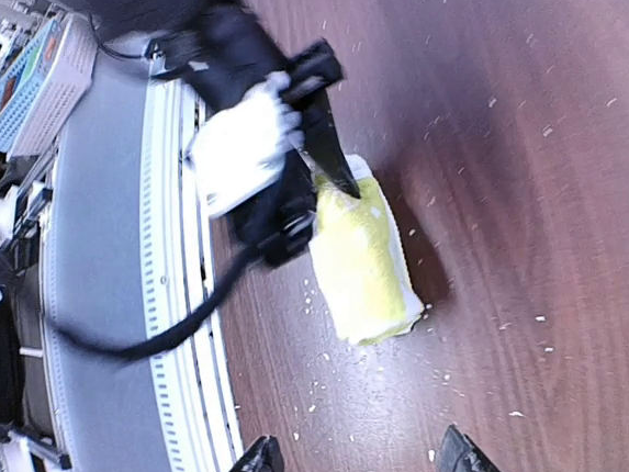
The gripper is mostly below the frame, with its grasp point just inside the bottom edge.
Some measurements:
### Measure how far the yellow-green terry towel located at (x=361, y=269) is from the gripper's fingertips.
13.7 cm.

